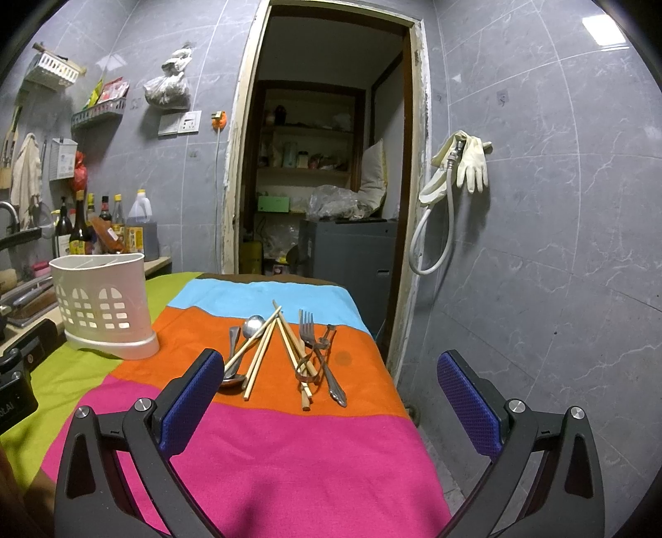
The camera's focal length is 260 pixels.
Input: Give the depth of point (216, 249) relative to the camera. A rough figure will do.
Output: 84 cm
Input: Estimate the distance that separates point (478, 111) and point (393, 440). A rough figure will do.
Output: 99 cm
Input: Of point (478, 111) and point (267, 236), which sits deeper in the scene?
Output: point (267, 236)
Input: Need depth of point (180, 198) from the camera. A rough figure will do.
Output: 77 cm
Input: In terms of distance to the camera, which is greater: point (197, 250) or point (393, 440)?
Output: point (197, 250)
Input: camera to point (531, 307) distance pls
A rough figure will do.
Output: 52 cm
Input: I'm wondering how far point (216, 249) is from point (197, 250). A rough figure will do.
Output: 7 cm
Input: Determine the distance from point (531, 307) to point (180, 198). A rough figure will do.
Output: 116 cm
